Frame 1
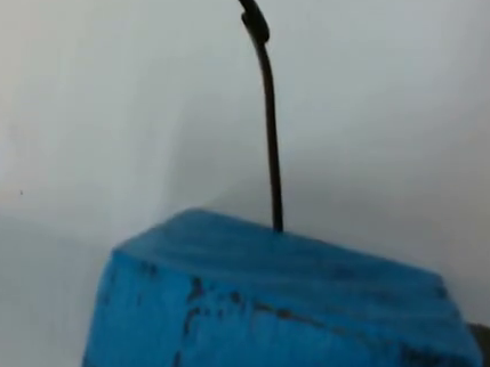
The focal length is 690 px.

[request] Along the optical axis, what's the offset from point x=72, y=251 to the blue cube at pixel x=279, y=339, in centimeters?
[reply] -5.9
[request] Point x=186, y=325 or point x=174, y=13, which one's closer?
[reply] point x=186, y=325
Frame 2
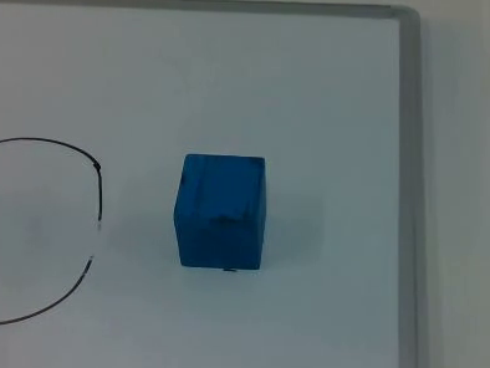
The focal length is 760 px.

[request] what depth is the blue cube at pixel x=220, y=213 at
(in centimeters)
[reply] 42.4
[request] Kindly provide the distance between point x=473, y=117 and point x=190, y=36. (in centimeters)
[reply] 23.2
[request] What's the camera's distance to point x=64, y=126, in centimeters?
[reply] 56.0
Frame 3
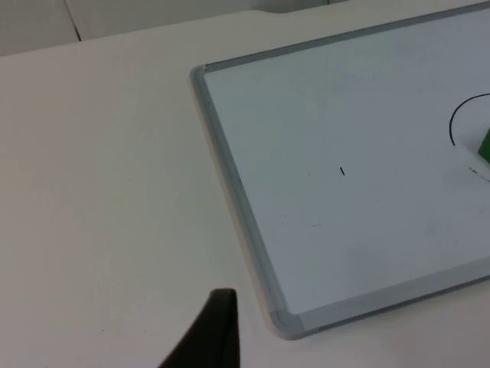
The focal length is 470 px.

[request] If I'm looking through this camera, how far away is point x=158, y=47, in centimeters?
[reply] 68.0
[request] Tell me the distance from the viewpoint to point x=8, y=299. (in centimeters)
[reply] 43.0
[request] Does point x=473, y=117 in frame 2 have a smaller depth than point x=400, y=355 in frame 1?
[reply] No
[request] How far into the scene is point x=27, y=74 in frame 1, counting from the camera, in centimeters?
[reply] 14.5
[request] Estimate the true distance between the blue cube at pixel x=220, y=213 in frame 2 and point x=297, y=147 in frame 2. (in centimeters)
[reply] 12.4
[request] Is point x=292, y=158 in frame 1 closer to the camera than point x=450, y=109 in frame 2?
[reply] Yes
